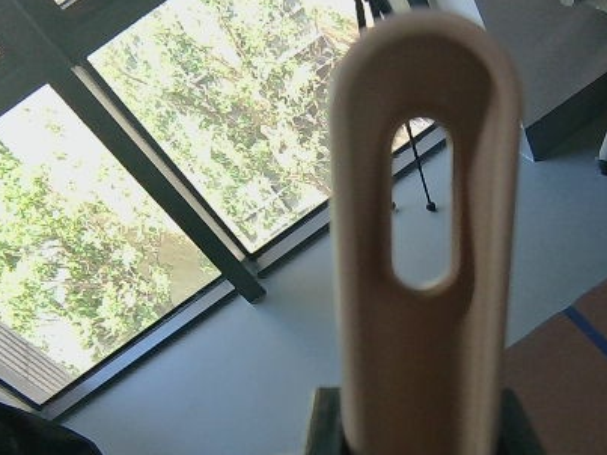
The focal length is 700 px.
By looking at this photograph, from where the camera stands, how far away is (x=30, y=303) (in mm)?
2298

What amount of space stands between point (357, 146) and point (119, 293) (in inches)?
92.22

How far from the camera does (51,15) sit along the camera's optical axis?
1750 millimetres

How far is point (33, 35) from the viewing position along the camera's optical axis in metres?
1.741

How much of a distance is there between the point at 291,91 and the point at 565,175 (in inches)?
33.81

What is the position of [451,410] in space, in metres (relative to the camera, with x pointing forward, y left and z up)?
(0.132, -0.029, -0.035)

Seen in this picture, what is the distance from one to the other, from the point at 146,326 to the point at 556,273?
1.408 m

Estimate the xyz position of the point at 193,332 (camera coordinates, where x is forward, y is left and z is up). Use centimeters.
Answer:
(238.9, 37.2, -35.7)

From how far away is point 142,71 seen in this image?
6.652 ft

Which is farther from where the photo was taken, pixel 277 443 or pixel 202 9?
pixel 202 9

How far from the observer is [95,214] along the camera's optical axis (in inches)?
86.11

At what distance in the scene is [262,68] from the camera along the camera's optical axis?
6.944 feet

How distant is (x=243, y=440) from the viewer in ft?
6.216

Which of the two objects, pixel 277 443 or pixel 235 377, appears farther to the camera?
pixel 235 377

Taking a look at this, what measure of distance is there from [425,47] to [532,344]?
0.541 meters

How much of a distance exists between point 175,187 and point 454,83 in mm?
2025

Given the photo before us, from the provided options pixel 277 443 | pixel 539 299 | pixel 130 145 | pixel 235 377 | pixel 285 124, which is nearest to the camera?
pixel 539 299

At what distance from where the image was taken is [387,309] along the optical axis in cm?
13.0

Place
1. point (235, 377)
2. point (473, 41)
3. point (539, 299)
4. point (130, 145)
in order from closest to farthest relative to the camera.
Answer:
point (473, 41), point (539, 299), point (130, 145), point (235, 377)

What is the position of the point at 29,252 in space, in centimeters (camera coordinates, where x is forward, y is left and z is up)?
(220.2, 83.4, -7.9)

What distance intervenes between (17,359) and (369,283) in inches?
97.61

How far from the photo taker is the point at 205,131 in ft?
7.140

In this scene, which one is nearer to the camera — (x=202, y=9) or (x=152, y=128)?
(x=202, y=9)
